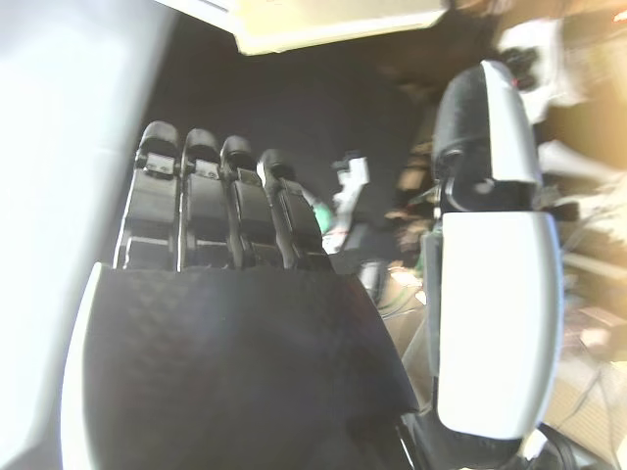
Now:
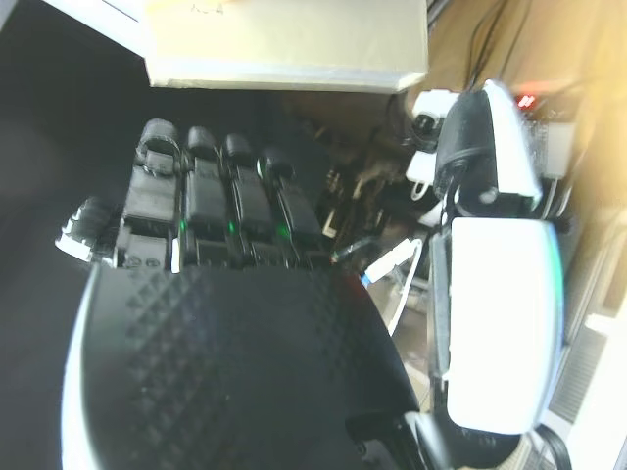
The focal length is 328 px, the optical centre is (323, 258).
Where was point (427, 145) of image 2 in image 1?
[522, 83]
